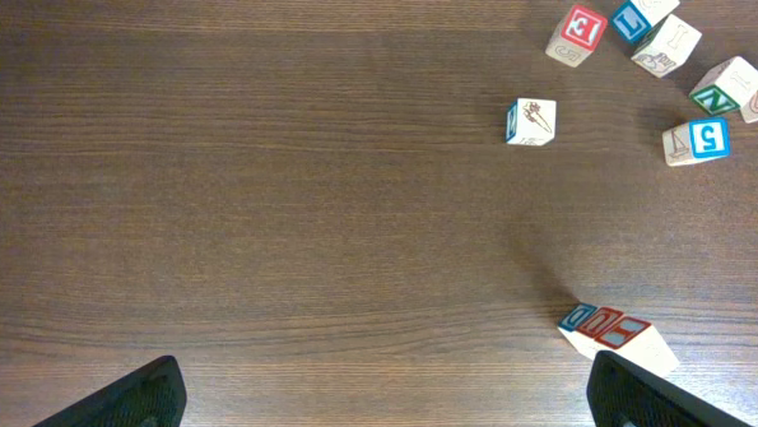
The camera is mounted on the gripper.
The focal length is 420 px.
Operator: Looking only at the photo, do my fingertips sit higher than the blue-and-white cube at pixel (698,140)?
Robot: No.
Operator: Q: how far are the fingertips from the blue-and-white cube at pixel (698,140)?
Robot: 35.4 cm.
